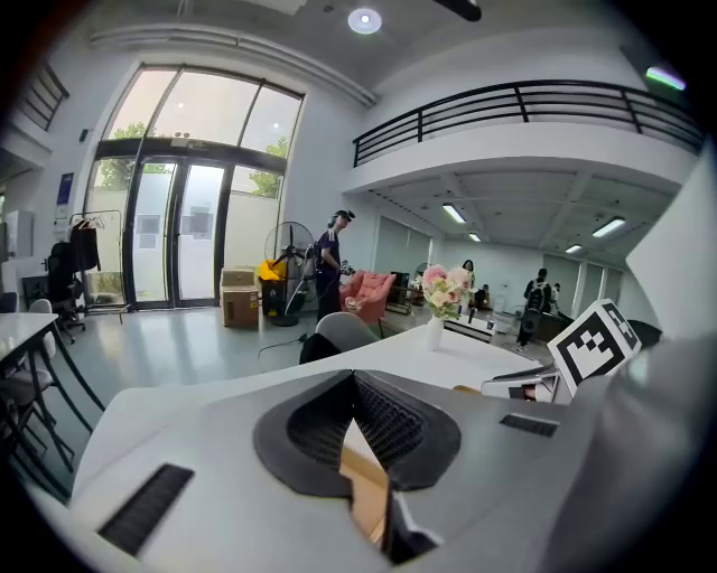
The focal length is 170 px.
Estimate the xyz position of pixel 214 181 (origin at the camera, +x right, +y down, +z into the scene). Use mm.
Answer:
(-2255, -1688, 1977)

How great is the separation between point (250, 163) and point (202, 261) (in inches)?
71.39

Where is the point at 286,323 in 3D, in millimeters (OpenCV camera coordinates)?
(-988, 539, 2297)

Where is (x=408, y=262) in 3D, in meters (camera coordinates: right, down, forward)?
(1.705, -0.777, 5.243)

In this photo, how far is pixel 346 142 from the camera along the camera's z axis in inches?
115.68

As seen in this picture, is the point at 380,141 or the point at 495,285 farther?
the point at 495,285

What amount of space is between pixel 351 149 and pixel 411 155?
1.763 m

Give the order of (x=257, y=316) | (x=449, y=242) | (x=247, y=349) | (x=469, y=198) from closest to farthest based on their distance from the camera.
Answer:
(x=247, y=349), (x=257, y=316), (x=469, y=198), (x=449, y=242)

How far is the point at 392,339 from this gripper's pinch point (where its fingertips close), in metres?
0.562

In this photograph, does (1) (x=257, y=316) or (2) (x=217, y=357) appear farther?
(1) (x=257, y=316)

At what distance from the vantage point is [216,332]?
1713 millimetres

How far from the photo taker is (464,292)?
1.454ft

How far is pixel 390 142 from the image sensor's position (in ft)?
8.189

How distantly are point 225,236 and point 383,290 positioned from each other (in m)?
2.638

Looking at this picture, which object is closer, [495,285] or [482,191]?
[482,191]

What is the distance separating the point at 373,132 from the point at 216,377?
14.420ft

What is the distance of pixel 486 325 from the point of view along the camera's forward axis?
5.111 feet

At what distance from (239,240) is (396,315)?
143.44 inches

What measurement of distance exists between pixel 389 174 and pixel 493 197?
1.968 m

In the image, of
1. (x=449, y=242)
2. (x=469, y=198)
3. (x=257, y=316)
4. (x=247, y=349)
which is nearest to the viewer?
(x=247, y=349)

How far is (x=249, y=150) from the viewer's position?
6.925 feet

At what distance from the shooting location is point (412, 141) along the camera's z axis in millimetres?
2180

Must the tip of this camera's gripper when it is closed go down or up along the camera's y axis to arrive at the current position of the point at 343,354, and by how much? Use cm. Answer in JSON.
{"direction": "down", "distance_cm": 15.8}

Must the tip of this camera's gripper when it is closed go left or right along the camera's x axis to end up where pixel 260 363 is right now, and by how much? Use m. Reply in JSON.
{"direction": "left", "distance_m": 0.915}

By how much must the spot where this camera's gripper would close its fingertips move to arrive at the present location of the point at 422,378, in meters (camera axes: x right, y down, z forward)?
(0.178, 0.200, 0.302)

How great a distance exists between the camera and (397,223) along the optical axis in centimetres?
451.2

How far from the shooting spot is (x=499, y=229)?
396.7 centimetres
